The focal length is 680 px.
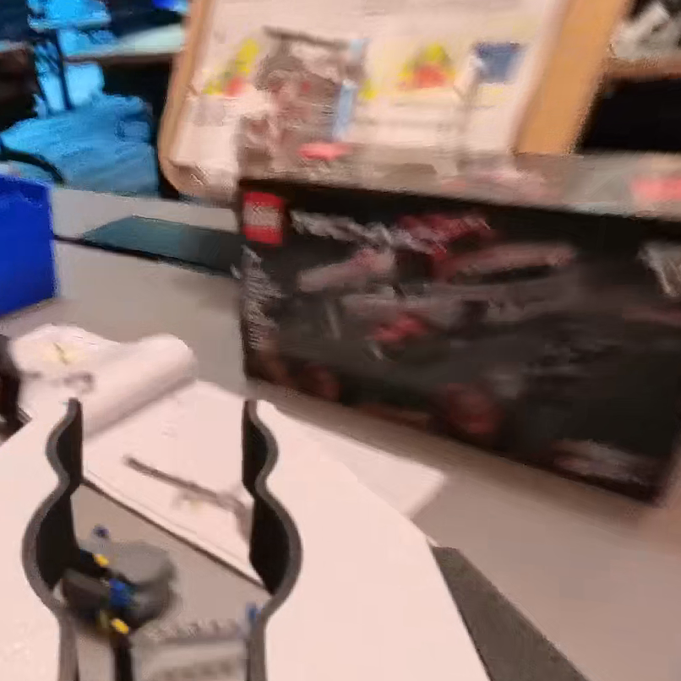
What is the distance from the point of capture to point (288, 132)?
564 millimetres

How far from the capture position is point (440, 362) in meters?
0.414

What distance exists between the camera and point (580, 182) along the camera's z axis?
0.388 meters

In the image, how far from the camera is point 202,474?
0.386 metres

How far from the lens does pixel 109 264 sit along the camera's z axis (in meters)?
0.713

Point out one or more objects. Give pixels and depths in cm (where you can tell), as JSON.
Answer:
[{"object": "pale grey table", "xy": [581, 664]}, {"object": "black lego box", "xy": [484, 322], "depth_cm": 39.3}, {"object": "open instruction booklet", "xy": [194, 444], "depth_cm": 41.5}, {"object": "partial model", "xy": [116, 594], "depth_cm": 24.9}]
